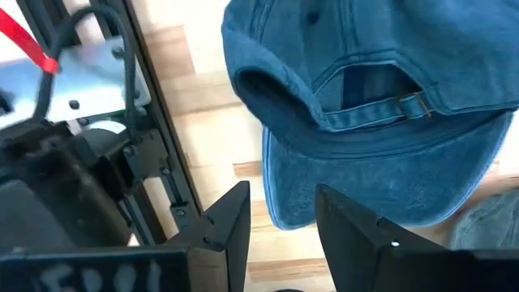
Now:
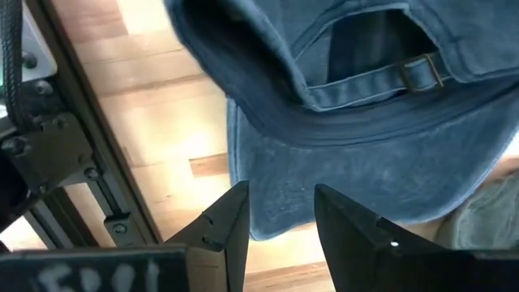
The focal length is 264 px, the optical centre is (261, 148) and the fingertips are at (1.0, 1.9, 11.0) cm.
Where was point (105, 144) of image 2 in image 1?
[175, 151]
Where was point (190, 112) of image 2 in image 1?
[235, 128]
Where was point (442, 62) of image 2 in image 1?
[426, 99]
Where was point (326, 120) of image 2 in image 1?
[339, 138]
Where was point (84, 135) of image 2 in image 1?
[163, 144]
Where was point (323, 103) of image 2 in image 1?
[337, 125]
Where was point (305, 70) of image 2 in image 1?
[323, 100]
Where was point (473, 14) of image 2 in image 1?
[443, 68]
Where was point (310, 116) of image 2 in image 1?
[325, 135]
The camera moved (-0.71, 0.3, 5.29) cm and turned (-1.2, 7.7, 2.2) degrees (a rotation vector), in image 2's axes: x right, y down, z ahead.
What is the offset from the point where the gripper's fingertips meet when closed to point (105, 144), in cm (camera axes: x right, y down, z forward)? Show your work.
Match in image 1: (175, 151)
Lens distortion: small
With the camera's turn undone = (175, 151) rotated by (1.2, -7.7, -2.2) degrees = (134, 150)
Shift in x = 134 − 105 = 29 px
Pixels from centre = 134 − 261 = -127 px
Depth = (focal length × move right − pixels from centre × move ahead) / shift = (264 × (-0.71) − (-127) × 5.29) / 29 = (-187.44 − (-671.83)) / 29 = 484.39 / 29 = 16.7 cm
Right of the camera = (x − centre x) × depth / focal length = (105 − 261) × 16.7 / 264 = -9.9 cm
Down from the camera = (y − centre y) × depth / focal length = (144 − 148) × 16.7 / 264 = -0.3 cm
Offset = (right, down, depth) − fingertips = (-9.9, -0.3, 16.7) − (1.0, 1.9, 11.0) = (-10.9, -2.2, 5.7) cm
If I closed now, would that point be between the fingertips? no
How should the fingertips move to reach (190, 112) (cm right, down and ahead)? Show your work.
Match in image 1: (235, 128)
Lens distortion: small
With the camera's turn undone = (235, 128) rotated by (1.2, -7.7, -2.2) degrees = (198, 124)
Shift in y = 124 − 112 = 12 px
Pixels from centre = 124 − 148 = -24 px
Depth = (focal length × move down − pixels from centre × move ahead) / shift = (264 × 0.3 − (-24) × 5.29) / 12 = (79.2 − (-126.96)) / 12 = 206.16 / 12 = 17.2 cm
Right of the camera = (x − centre x) × depth / focal length = (190 − 261) × 17.2 / 264 = -4.6 cm
Down from the camera = (y − centre y) × depth / focal length = (112 − 148) × 17.2 / 264 = -2.3 cm
Offset = (right, down, depth) − fingertips = (-4.6, -2.3, 17.2) − (1.0, 1.9, 11.0) = (-5.6, -4.2, 6.2) cm
If I closed now, would that point be between the fingertips? no
